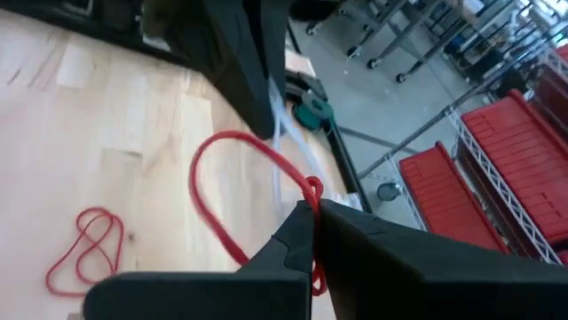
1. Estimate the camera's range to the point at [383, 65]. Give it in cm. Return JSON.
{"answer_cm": 353.4}
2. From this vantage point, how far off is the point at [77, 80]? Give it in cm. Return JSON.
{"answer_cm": 32.2}
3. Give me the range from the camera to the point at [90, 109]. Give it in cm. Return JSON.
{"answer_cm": 31.1}
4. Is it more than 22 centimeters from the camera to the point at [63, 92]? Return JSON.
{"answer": true}
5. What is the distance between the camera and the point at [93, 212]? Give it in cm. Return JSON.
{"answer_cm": 25.7}
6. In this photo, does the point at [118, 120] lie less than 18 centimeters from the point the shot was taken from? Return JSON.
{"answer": false}
